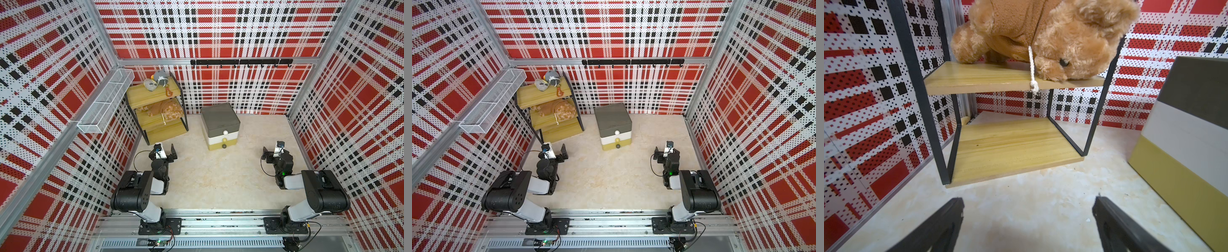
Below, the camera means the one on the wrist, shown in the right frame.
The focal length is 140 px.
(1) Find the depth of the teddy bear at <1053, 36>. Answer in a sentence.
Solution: The range from the camera to the teddy bear at <1053, 36> is 182 mm.
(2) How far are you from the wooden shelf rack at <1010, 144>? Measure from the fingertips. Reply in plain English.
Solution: Distance from the fingertips to the wooden shelf rack at <1010, 144>: 262 mm.
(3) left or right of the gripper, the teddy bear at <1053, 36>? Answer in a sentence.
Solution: For alignment with the teddy bear at <1053, 36>, the direction of travel is right.
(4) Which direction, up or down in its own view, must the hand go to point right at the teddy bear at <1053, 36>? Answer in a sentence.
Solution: To point straight at the teddy bear at <1053, 36>, the robot's hand shifts in its camera picture up.
